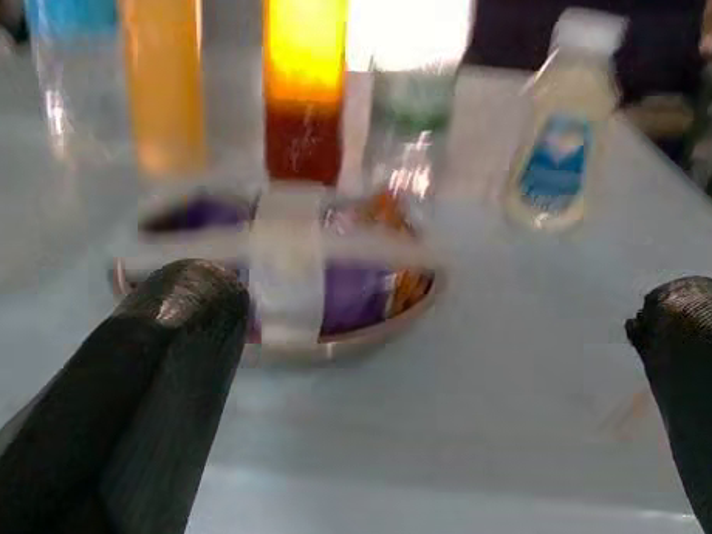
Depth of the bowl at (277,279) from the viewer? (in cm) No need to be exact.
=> 26 cm
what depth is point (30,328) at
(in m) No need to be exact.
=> 0.29 m
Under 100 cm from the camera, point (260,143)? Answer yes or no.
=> yes
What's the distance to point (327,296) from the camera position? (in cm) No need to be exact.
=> 26 cm
